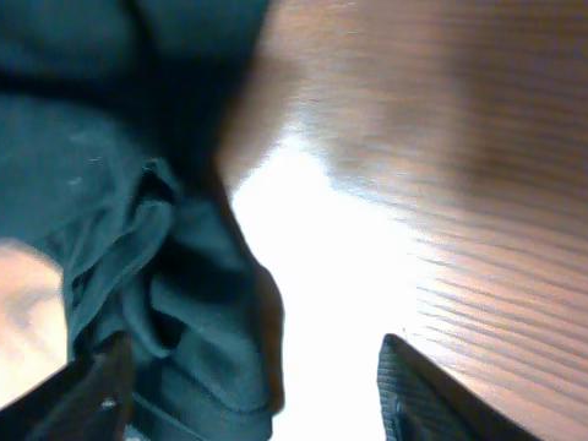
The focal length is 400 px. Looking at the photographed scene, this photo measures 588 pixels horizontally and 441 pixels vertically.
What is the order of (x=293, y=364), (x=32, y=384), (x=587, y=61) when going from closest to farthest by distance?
(x=587, y=61), (x=293, y=364), (x=32, y=384)

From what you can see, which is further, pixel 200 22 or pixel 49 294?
pixel 49 294

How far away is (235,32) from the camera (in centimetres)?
14.1

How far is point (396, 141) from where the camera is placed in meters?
0.135

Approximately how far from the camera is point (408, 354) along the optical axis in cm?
8.4

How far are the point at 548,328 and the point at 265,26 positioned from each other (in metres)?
0.138

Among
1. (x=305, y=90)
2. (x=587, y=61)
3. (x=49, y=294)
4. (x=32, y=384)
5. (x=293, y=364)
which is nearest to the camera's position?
(x=587, y=61)

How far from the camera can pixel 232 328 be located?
161mm

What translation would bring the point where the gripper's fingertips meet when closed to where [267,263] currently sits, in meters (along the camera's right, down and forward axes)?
(-0.002, -0.017, 0.067)

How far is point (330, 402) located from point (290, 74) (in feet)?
0.438

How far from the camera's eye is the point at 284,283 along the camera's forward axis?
0.162 meters

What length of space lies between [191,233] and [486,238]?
4.31 inches

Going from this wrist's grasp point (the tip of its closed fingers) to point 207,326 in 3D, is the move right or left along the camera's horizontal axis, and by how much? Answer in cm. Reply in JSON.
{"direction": "left", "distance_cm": 2.7}

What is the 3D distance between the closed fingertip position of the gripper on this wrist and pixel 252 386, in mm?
86

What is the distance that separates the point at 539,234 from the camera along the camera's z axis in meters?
0.130

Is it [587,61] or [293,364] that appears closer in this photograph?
[587,61]

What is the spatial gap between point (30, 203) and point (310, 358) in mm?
144

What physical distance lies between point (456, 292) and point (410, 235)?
0.081 ft

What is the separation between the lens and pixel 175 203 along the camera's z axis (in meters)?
0.160

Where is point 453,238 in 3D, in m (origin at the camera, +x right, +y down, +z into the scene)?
(0.053, 0.006, 0.138)

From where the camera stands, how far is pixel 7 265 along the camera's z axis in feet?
0.705

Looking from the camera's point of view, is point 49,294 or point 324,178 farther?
point 49,294

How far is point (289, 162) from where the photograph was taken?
14.8 cm

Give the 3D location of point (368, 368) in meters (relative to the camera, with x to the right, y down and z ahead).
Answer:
(0.029, 0.059, 0.161)

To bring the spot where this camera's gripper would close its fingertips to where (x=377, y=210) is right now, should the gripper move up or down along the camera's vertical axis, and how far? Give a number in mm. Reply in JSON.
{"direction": "up", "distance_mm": 38}

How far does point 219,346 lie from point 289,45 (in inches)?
4.76

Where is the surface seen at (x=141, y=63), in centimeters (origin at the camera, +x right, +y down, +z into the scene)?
(-6.0, -6.2, 15.1)
